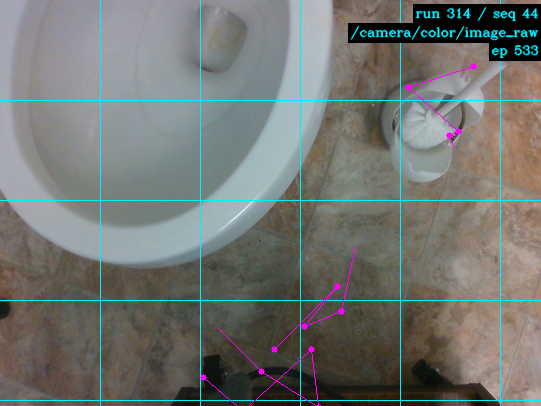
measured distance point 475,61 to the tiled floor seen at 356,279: 404 mm.
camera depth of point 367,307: 859 mm.
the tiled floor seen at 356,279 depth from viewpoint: 859 mm.
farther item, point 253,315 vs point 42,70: Point 253,315.
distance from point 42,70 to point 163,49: 191 mm.
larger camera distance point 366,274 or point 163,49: Point 366,274.
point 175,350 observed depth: 880 mm.
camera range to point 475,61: 835 mm.
